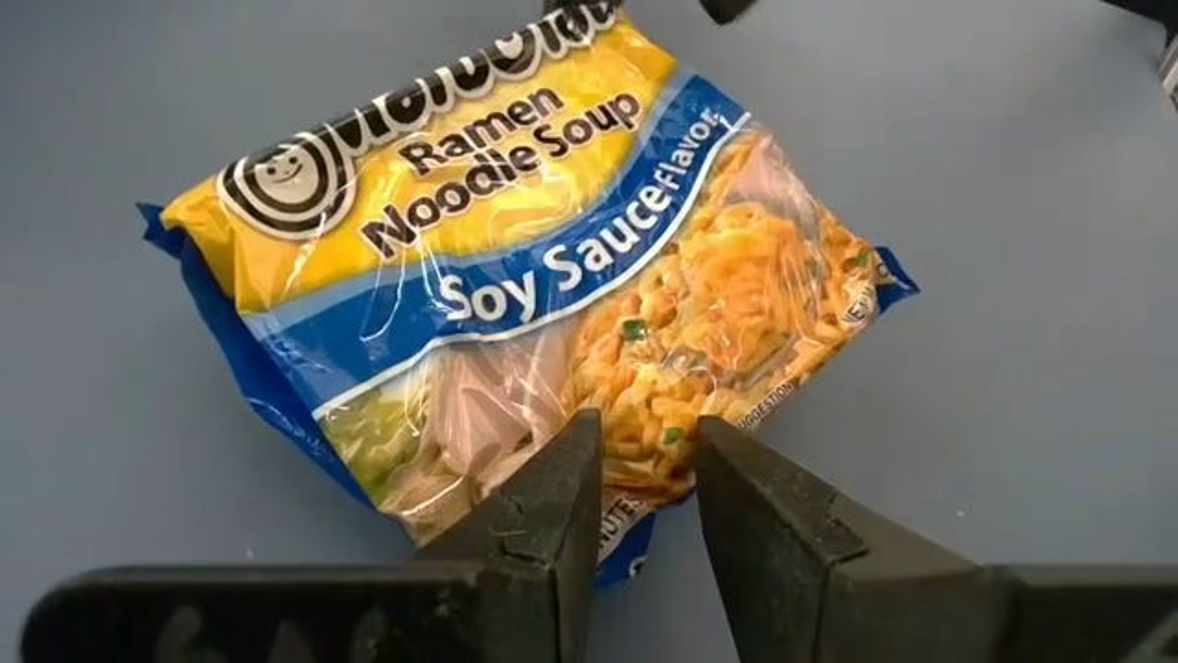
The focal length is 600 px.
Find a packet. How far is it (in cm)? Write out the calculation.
Pixel: (538, 245)
Edge pixels: (315, 461), (701, 79)
Apparent span = √((701 − 315)² + (461 − 79)²) = 543 px
Physical span ≈ 10.2 cm
Depth = focal length × physical span / apparent span = 600 × 10.2 / 543 = 11.3 cm
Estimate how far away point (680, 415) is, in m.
0.097
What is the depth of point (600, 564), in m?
0.096
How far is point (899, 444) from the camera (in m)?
0.146
